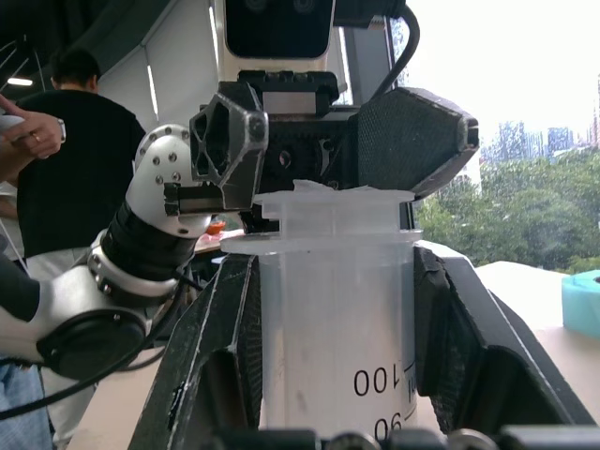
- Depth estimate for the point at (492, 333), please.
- 2.4 in
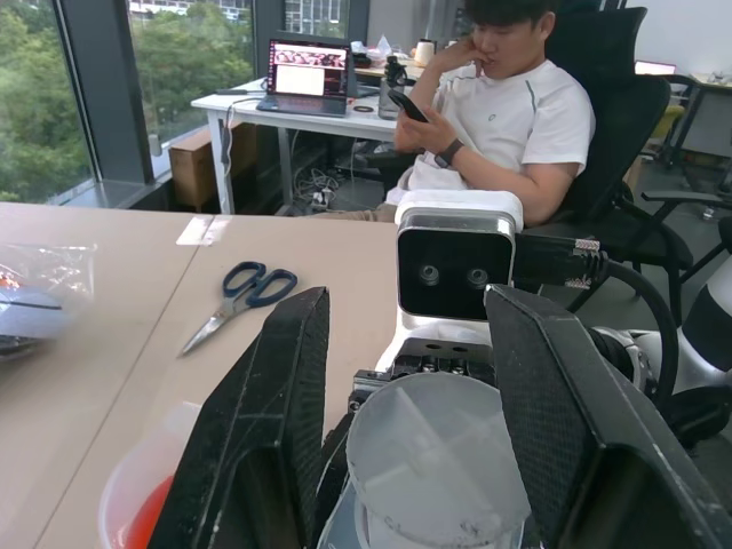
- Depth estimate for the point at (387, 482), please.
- 4.1 in
